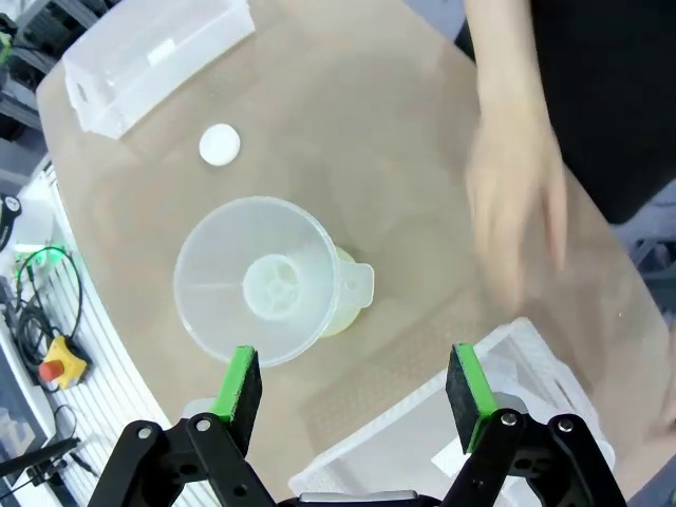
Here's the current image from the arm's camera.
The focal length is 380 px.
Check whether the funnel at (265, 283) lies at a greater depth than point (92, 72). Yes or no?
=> No.
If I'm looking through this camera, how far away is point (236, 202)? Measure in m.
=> 0.220 m.
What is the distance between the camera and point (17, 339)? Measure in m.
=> 0.636 m.
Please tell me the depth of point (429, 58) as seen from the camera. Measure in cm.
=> 44.1 cm.
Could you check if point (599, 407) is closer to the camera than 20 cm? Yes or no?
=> No.
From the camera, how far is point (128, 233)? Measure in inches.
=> 18.7 in.
